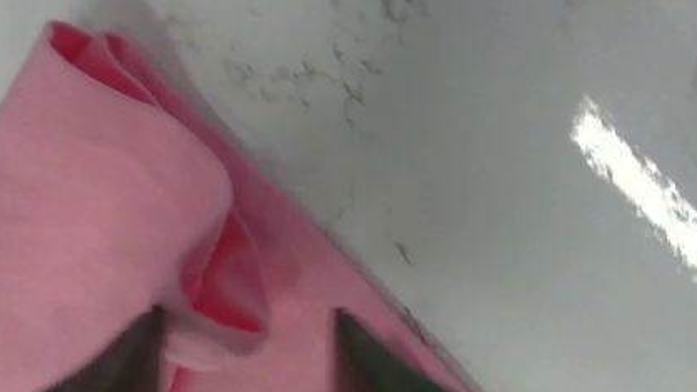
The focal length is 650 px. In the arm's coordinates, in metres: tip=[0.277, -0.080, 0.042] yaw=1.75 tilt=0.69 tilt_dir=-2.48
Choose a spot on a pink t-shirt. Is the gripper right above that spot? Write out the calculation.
Pink t-shirt: at (57, 237)
Going straight down, the gripper lands at: (289, 285)
Gap right in the image ≈ -0.060 m
Gap up in the image ≈ 0.013 m
Image right, in the arm's axes = (cos(yaw), sin(yaw)) = (cos(1.75), sin(1.75)) = (-0.178, 0.984)
Image up, in the arm's axes = (-sin(yaw), cos(yaw)) = (-0.984, -0.178)
Move = gap right * image right + gap up * image up = -0.060 * (-0.178, 0.984) + 0.013 * (-0.984, -0.178) = (-0.002, -0.061) m
New position = tip + move = (0.277, -0.080) + (-0.002, -0.061) = (0.275, -0.141) m
Length of the move = sqrt((-0.002)^2 + (-0.061)^2) = 0.061 m
Lined up (within 0.02 m)? 0.061 >= 0.02, so no
